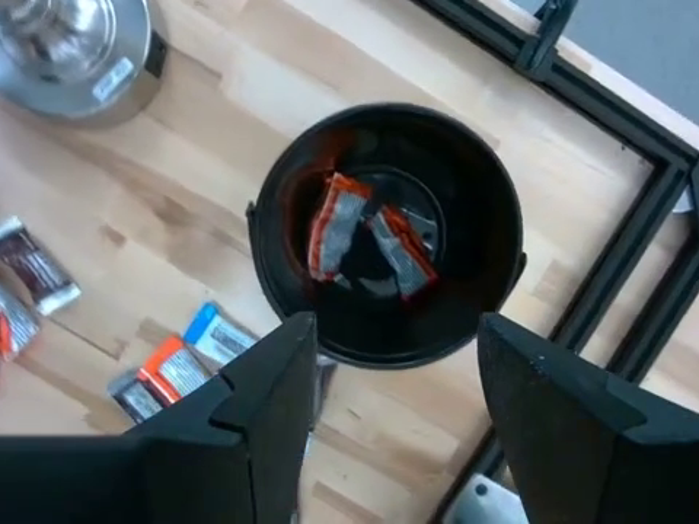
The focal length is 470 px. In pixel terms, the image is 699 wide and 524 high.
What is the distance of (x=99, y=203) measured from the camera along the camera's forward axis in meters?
0.373

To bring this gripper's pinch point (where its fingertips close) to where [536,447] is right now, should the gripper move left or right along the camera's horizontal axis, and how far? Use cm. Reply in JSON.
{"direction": "right", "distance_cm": 1.7}

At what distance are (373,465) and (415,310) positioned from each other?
14.0 cm

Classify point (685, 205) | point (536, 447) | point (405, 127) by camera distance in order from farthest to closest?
point (685, 205)
point (405, 127)
point (536, 447)

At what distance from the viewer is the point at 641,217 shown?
35.6cm

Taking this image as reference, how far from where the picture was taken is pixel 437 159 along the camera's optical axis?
0.323 m

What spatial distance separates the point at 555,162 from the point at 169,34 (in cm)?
31.8

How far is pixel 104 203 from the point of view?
0.373 m

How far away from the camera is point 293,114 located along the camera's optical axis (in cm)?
36.9

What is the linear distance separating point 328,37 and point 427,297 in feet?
0.705

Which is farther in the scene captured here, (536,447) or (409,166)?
(409,166)

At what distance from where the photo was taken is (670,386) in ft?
1.258

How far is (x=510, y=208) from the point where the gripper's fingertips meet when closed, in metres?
0.178

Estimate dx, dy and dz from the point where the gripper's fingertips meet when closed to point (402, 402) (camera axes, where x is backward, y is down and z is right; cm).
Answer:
(-27.3, 9.6, 2.9)

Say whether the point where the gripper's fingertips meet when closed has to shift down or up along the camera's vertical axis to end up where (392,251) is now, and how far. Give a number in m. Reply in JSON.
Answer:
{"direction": "up", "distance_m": 0.026}

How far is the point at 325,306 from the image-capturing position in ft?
1.110

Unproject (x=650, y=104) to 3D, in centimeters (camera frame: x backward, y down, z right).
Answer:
(-36.9, -12.7, 24.3)

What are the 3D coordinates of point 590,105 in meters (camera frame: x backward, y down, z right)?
(-0.354, -0.120, 0.185)

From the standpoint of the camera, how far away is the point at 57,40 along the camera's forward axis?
1.030 ft

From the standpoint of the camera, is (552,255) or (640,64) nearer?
(552,255)

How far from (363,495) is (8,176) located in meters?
0.377

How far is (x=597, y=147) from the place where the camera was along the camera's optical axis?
0.370 m

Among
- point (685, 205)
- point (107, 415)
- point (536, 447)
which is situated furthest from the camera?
point (107, 415)

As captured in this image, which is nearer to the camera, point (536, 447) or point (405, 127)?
point (536, 447)

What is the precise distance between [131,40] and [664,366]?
0.482 metres

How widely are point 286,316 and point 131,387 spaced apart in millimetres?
185

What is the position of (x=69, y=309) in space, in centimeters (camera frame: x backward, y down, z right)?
(-37.8, 3.7, -22.0)
